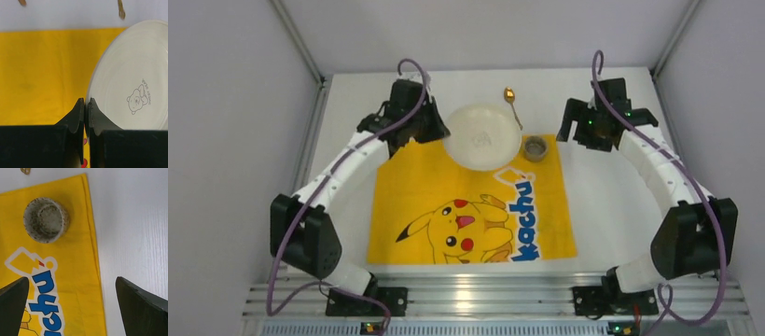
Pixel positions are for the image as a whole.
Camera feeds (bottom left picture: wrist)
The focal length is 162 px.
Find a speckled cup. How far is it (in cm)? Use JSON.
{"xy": [45, 220], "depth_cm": 29.0}
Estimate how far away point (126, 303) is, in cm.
11.9
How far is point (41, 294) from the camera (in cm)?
33.9
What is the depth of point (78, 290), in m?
0.313
